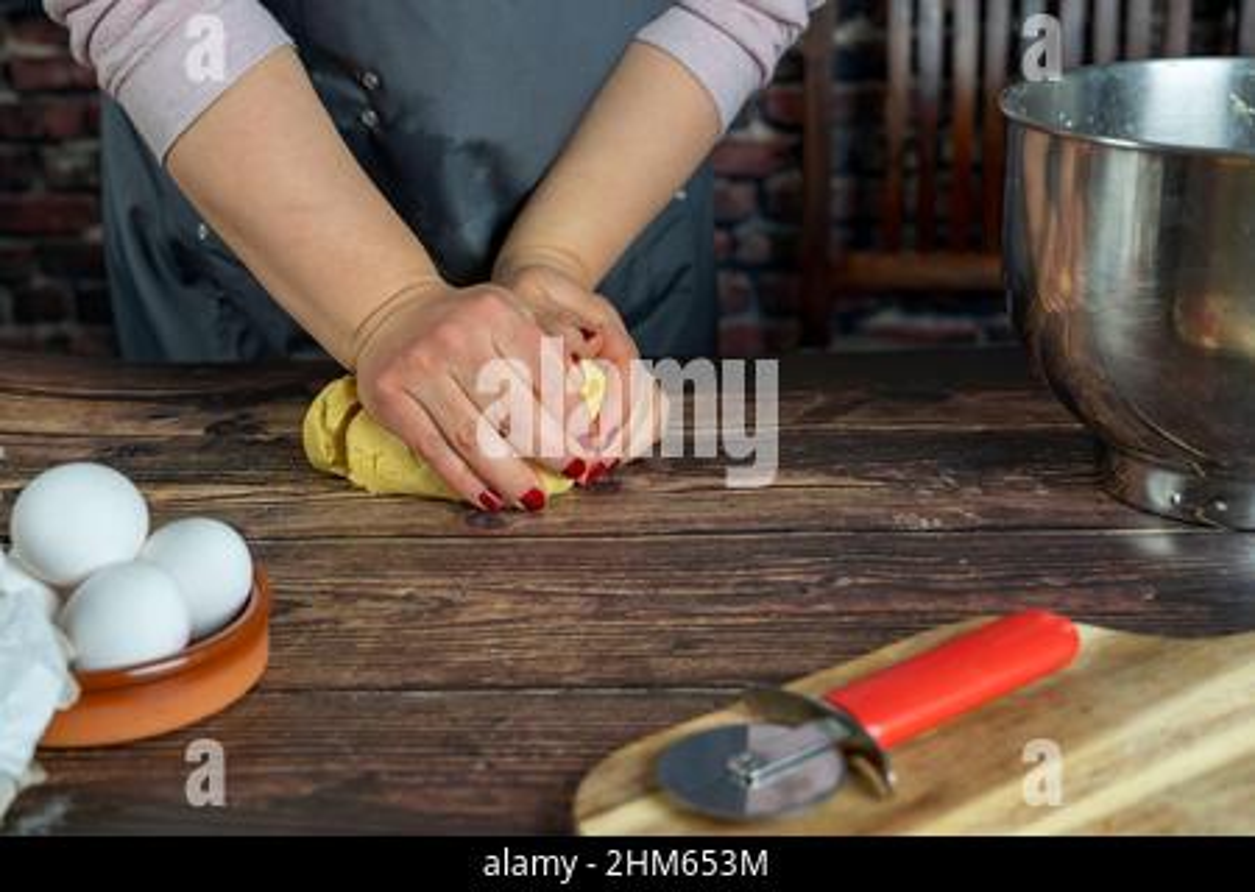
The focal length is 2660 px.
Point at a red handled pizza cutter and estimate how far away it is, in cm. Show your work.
Pixel: (860, 723)
Edges: (676, 795), (1072, 628)
Size in pixels = √((1072 - 676)² + (795 - 628)²) = 430 px
Physical size ≈ 17.2 cm
Distance from the camera = focal length · physical size / size in pixels = 2660 · 17.2 / 430 = 106.4 cm
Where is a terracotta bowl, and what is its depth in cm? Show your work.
Pixel: (171, 684)
Edges: (43, 745), (269, 634)
Size in pixels = √((269 - 43)² + (745 - 634)²) = 252 px
Physical size ≈ 10.5 cm
Distance from the camera = focal length · physical size / size in pixels = 2660 · 10.5 / 252 = 110.8 cm
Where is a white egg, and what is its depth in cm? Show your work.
Pixel: (76, 522)
Edges: (15, 544), (143, 500)
Size in pixels = √((143 - 15)² + (544 - 500)²) = 135 px
Physical size ≈ 5.7 cm
Distance from the camera = focal length · physical size / size in pixels = 2660 · 5.7 / 135 = 112.3 cm
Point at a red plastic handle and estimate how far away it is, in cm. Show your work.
Pixel: (957, 675)
Edges: (854, 717), (1075, 628)
Size in pixels = √((1075 - 854)² + (717 - 628)²) = 238 px
Physical size ≈ 9.8 cm
Distance from the camera = focal length · physical size / size in pixels = 2660 · 9.8 / 238 = 109.5 cm
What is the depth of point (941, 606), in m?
1.22
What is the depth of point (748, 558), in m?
1.28
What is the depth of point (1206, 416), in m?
1.26
